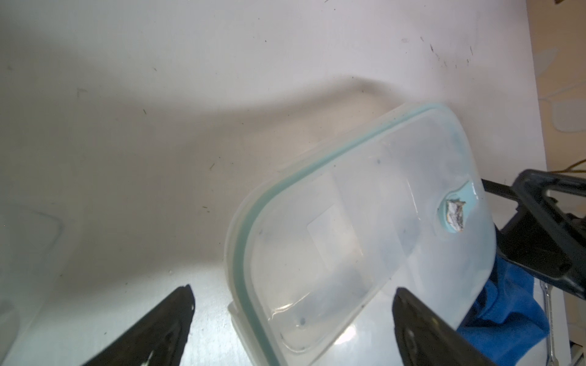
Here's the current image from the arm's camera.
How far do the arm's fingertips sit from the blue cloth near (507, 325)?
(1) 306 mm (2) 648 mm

(1) 306 mm

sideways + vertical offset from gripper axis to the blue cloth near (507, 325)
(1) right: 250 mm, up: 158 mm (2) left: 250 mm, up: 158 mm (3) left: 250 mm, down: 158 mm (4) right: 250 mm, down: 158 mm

(4) right: 250 mm, down: 158 mm

